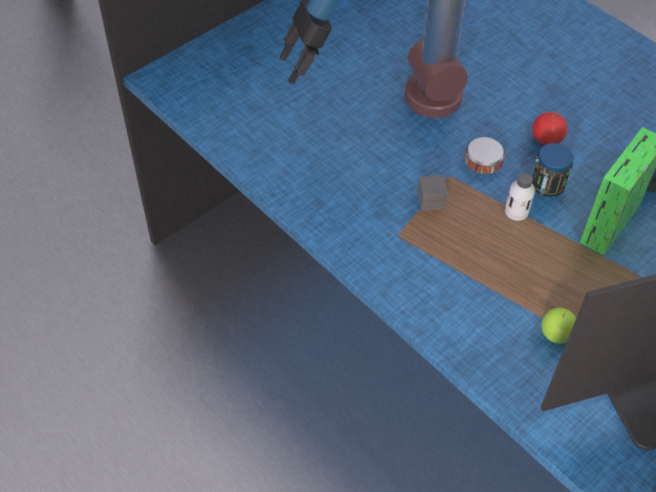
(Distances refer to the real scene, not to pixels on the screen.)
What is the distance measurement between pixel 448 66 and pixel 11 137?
1574 mm

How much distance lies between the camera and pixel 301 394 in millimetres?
2493

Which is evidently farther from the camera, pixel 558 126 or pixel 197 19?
pixel 197 19

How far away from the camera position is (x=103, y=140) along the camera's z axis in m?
3.028

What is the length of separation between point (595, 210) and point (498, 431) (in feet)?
2.529

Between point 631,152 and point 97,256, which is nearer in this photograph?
point 631,152

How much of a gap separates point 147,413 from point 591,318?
1381 mm

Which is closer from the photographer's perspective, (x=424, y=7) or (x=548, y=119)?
(x=548, y=119)

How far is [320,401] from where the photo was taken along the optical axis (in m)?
2.482

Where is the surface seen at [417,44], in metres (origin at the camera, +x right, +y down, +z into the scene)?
(0.202, -0.452, 2.155)

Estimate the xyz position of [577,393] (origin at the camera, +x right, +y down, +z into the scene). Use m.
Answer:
(0.421, 0.248, 1.618)

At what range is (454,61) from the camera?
211.5 cm

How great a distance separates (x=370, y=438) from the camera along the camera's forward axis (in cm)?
242.1

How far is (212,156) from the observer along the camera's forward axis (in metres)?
2.122

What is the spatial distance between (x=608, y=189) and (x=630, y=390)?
0.382 m

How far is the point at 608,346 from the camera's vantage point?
1507mm

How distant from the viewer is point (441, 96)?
2.160 metres
